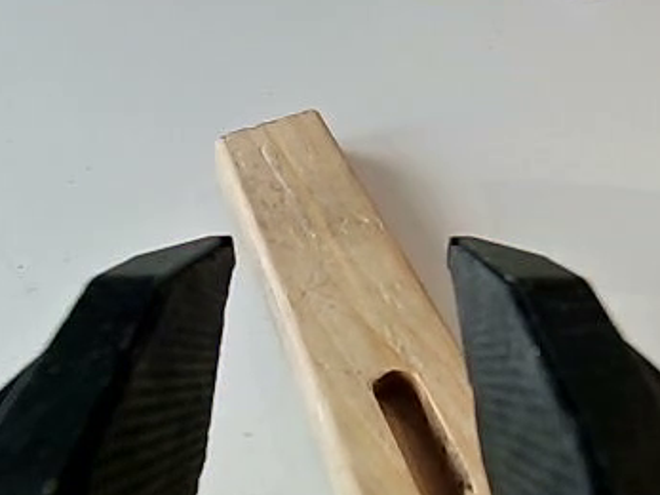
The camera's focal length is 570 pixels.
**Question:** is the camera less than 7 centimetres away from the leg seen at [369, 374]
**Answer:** No.

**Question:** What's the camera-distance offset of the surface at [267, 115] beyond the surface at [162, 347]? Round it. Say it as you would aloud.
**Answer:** Fourteen centimetres.

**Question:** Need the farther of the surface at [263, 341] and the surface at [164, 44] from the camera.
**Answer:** The surface at [164, 44].

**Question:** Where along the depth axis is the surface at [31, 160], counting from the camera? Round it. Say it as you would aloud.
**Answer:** Twenty centimetres.

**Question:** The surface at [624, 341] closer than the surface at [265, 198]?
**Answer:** Yes.

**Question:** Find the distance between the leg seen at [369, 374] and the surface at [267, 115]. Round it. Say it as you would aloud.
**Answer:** Twelve centimetres.

